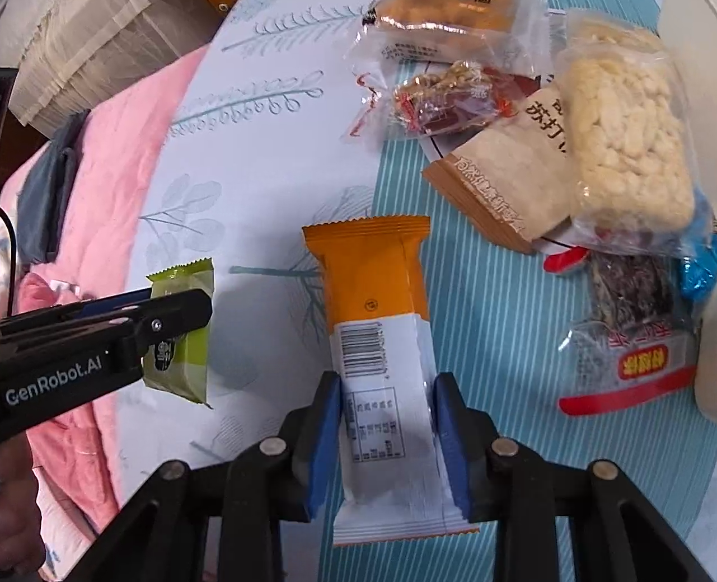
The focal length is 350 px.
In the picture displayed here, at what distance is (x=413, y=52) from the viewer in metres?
0.175

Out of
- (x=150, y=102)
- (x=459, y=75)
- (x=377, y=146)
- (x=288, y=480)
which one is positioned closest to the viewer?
(x=288, y=480)

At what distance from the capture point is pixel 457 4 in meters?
0.135

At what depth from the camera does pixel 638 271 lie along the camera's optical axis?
114 millimetres

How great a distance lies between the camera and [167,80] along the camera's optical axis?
478 mm

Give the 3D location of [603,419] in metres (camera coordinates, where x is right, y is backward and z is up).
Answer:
(0.119, -0.128, -0.064)

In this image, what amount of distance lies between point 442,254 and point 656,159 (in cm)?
11.3

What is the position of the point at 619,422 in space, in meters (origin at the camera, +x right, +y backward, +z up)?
(0.129, -0.124, -0.066)

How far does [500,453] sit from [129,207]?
0.581 meters

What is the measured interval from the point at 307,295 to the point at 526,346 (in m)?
0.116

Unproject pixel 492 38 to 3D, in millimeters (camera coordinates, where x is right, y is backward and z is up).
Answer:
(67, -132, 132)

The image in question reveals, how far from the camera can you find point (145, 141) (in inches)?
17.95

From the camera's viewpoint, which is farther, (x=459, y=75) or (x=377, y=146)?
(x=377, y=146)

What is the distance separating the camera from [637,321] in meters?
0.113

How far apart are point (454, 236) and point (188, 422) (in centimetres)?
20.3

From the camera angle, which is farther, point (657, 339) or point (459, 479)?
point (657, 339)

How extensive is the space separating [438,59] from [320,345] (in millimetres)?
185

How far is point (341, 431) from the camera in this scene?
0.110 metres

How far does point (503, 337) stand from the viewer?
0.150m

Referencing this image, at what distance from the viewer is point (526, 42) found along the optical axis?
129 millimetres

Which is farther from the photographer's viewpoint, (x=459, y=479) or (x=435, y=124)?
(x=435, y=124)

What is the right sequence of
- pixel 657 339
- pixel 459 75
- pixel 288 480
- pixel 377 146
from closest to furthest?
pixel 288 480 → pixel 657 339 → pixel 459 75 → pixel 377 146

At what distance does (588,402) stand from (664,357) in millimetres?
46
